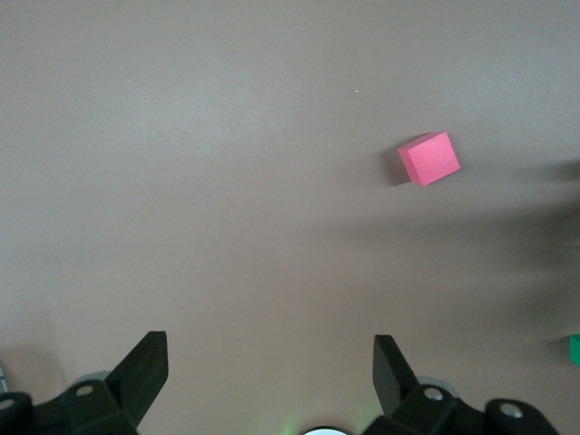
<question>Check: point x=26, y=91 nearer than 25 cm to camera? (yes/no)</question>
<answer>No</answer>
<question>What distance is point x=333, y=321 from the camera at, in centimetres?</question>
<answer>64.2 cm</answer>
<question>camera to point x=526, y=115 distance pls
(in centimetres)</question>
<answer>54.3 cm</answer>
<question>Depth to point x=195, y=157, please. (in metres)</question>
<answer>0.584 m</answer>
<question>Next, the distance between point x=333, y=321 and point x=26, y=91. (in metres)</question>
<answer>0.651 m</answer>
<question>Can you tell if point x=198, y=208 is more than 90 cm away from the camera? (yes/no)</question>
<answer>No</answer>
